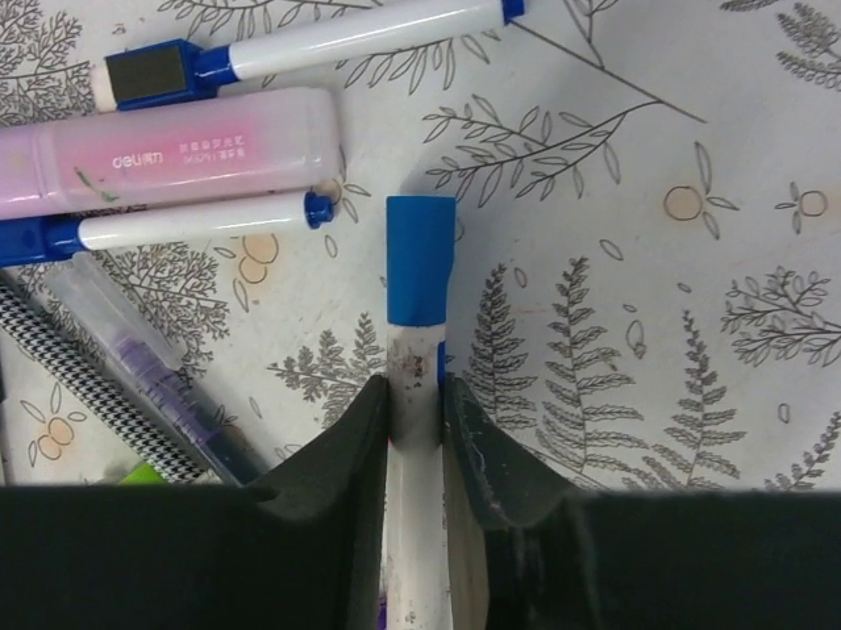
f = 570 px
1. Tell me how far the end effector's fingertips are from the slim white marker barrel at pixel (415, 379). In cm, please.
1.1 cm
